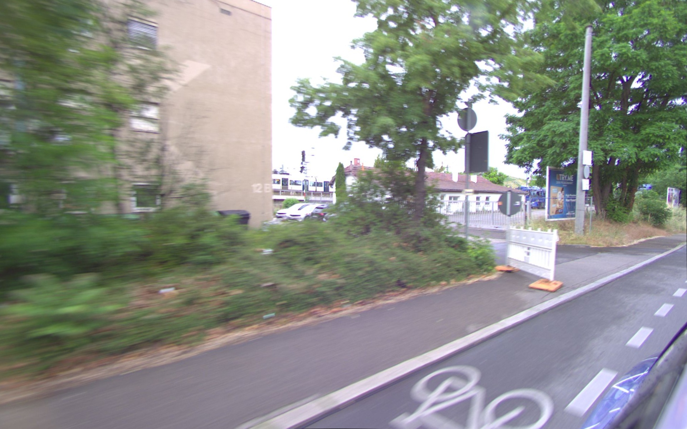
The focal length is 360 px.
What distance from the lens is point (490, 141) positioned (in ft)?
28.8

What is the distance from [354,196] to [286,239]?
487cm

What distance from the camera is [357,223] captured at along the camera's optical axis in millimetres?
9704

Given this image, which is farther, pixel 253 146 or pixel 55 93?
pixel 253 146

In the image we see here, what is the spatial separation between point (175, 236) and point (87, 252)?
1.08m

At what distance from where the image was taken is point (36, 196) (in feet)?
12.6

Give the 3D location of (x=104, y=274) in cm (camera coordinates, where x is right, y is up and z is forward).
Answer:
(-303, -80, 458)

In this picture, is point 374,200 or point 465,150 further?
point 374,200

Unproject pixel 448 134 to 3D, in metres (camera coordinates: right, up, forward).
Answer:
(3.37, 2.22, 10.88)

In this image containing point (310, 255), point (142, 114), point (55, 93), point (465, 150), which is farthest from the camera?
point (465, 150)

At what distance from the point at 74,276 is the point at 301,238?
3221mm

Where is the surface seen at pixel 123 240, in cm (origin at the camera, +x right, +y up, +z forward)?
(-302, -41, 497)

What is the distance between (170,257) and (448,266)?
17.0 feet

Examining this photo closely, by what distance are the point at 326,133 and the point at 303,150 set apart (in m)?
40.1

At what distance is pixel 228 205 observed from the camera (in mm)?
15924

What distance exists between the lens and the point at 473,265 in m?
7.96

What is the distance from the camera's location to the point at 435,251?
784cm

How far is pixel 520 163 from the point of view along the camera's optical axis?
20764 mm

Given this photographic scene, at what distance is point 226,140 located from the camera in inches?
621

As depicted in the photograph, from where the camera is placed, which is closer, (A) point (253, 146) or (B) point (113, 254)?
(B) point (113, 254)

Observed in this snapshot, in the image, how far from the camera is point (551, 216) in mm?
18837

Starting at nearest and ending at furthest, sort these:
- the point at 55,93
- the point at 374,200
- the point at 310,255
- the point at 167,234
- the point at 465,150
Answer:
the point at 55,93 < the point at 167,234 < the point at 310,255 < the point at 465,150 < the point at 374,200

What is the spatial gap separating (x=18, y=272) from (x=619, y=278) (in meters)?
11.0
